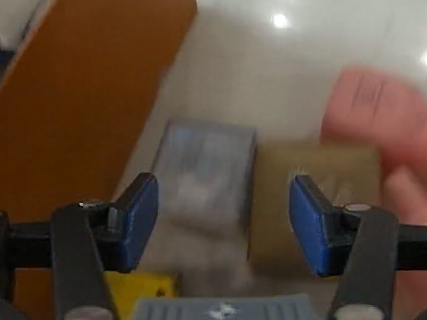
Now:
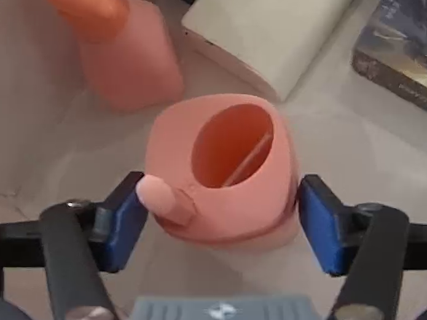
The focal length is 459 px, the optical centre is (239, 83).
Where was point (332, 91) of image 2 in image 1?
out of view
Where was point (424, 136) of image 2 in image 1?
hidden
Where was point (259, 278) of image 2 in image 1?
out of view
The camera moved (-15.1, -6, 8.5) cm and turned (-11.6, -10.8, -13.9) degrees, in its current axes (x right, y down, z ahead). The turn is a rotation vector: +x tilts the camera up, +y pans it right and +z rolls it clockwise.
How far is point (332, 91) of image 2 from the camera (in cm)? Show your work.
Match in image 1: out of view, so can't triangulate
Depth: about 21.9 cm
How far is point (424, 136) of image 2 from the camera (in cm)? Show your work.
Match in image 1: hidden, so can't triangulate
Depth: about 20.0 cm
